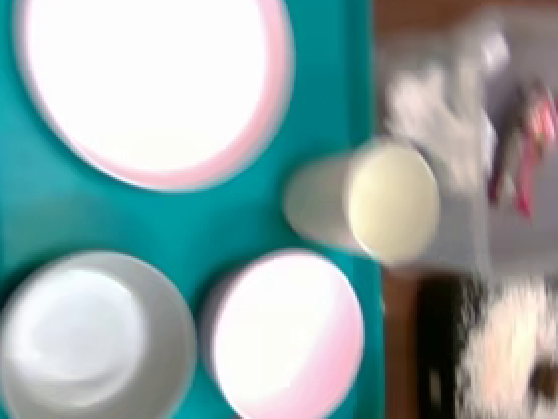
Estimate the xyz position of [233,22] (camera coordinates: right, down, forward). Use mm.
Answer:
(-33, -129, 453)

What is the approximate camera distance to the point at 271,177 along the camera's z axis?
0.482 meters

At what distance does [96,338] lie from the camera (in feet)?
1.325

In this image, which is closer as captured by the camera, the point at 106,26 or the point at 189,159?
the point at 106,26

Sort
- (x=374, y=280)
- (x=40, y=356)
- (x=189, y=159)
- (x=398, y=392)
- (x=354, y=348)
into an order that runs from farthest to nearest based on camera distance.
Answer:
(x=398, y=392)
(x=374, y=280)
(x=354, y=348)
(x=189, y=159)
(x=40, y=356)

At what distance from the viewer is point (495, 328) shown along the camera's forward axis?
2.026 ft

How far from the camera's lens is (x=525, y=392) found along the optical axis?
0.642 metres

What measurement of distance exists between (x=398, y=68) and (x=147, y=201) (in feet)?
0.760

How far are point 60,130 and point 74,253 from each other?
8.0 centimetres

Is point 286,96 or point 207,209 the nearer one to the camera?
point 207,209

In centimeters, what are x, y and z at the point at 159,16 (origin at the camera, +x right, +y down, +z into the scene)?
(-8.0, -12.8, 42.7)

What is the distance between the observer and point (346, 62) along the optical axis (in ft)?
1.702

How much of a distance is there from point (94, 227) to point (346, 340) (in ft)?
0.645

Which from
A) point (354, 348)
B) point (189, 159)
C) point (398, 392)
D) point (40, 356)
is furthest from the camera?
point (398, 392)

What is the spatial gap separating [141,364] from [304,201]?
15.8 cm

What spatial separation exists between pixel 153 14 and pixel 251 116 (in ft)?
0.315

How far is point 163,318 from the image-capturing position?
40.1cm

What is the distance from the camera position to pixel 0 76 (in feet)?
1.221

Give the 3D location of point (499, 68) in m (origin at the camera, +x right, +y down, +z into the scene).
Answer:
(0.187, -0.122, 0.606)

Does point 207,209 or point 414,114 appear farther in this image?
point 414,114

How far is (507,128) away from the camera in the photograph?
60.1 cm

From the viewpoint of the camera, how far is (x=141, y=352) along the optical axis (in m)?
0.412

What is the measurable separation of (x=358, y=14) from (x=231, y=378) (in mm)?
287
